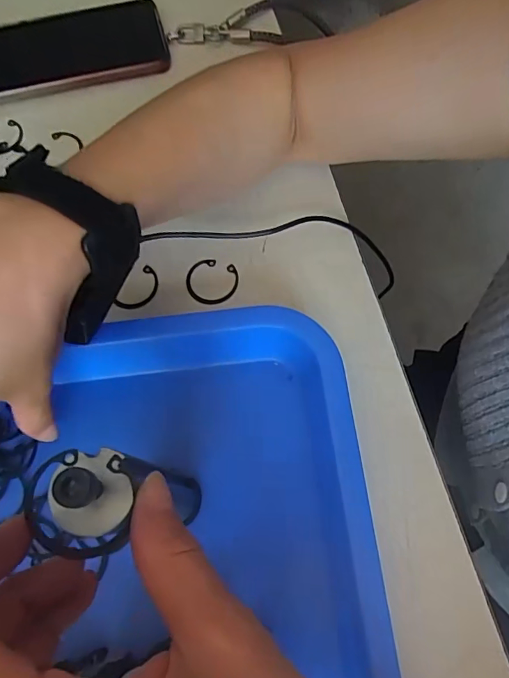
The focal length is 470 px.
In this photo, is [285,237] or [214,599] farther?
[285,237]

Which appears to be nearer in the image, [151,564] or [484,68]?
[151,564]

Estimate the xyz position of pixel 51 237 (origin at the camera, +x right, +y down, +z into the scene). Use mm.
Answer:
(-87, -43, 208)

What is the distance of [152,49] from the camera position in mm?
438

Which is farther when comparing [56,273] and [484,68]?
[484,68]

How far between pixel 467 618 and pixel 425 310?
3.362 feet

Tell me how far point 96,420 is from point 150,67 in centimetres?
29.0

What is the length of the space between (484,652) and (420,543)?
0.062 meters

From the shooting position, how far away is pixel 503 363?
245mm

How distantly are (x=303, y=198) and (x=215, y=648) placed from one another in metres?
0.302

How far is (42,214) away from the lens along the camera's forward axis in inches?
8.28

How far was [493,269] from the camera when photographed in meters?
1.144

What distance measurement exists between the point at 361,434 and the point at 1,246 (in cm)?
22.2

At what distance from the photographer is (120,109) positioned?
1.318 ft

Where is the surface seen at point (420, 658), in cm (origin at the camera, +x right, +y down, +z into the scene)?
(8.9, 17.1, 23.7)

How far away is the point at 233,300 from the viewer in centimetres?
32.8

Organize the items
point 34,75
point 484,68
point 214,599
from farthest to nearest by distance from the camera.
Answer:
1. point 34,75
2. point 484,68
3. point 214,599

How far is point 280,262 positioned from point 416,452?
15.9cm

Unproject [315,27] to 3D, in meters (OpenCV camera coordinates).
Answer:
(0.057, -0.284, 0.446)

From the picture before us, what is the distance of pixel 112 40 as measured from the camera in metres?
0.431

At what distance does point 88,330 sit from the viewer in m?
0.262

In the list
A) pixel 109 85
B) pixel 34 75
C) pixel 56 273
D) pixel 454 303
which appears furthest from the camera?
pixel 454 303

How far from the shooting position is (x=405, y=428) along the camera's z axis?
292mm
